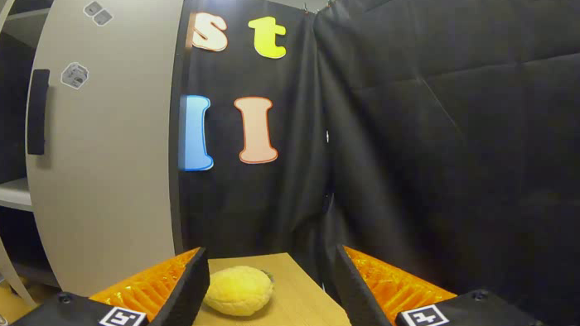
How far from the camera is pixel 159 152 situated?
1.271 feet

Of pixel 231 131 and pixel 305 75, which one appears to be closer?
pixel 231 131

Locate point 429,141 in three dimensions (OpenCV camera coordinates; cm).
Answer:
(42.8, -6.6, 72.9)

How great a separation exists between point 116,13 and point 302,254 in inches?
47.00

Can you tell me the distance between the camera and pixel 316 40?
1.240 meters

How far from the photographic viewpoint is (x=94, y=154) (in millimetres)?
337

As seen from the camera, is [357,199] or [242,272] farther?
[357,199]

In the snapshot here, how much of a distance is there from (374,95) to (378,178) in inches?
13.66

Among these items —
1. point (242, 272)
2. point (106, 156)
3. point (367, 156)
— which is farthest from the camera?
point (367, 156)

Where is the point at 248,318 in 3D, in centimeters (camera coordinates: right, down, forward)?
(-9.2, 43.9, 54.1)

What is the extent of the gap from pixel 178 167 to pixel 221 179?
2.012ft

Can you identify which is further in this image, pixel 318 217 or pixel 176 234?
pixel 318 217

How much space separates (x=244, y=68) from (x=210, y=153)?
1.465ft

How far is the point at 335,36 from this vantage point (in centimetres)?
110.3

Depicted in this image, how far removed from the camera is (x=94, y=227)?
13.68 inches

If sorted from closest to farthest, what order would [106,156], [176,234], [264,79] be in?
1. [106,156]
2. [176,234]
3. [264,79]

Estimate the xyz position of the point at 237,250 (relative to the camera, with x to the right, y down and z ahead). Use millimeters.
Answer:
(-218, 431, 1070)

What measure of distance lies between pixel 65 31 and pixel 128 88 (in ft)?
0.609

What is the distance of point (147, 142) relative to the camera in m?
0.376

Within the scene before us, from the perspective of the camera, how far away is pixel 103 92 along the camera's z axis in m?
0.329

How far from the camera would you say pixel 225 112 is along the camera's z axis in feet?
3.325

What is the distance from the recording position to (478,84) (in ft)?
1.840

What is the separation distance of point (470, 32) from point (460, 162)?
1.404 feet
